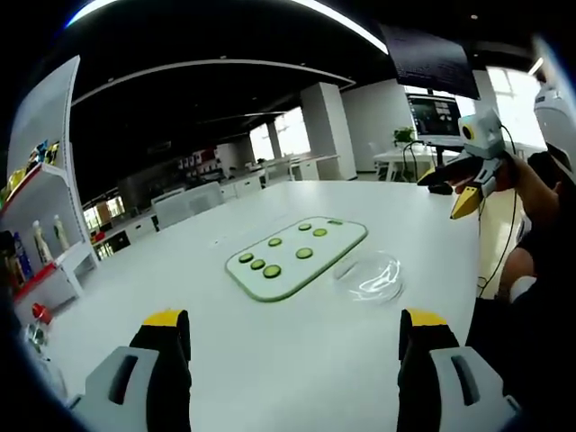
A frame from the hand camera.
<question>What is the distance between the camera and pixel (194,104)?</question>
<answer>Maybe 329.6 cm.</answer>
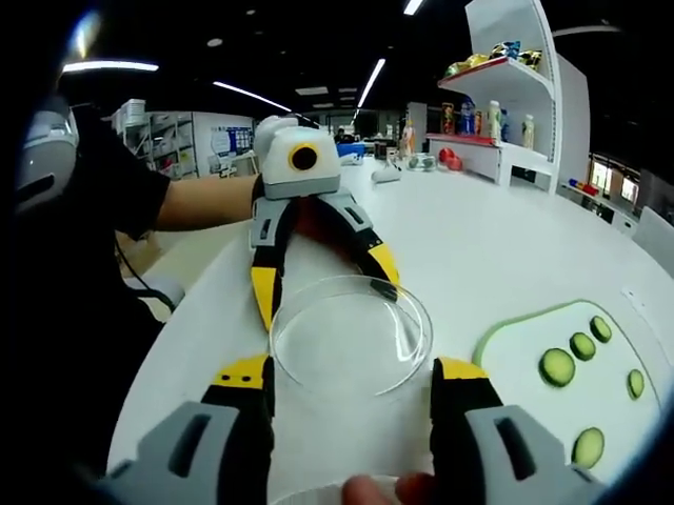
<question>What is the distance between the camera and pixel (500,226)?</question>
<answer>Maybe 31.6 cm.</answer>
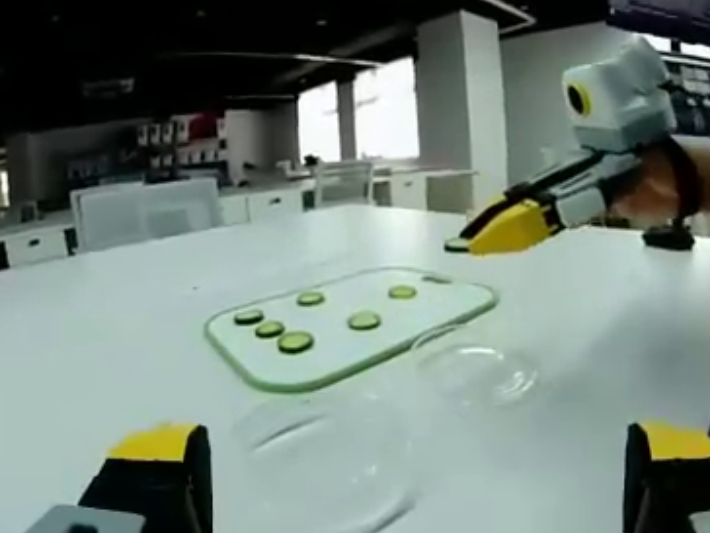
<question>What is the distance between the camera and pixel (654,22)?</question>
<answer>Maybe 58.7 cm.</answer>
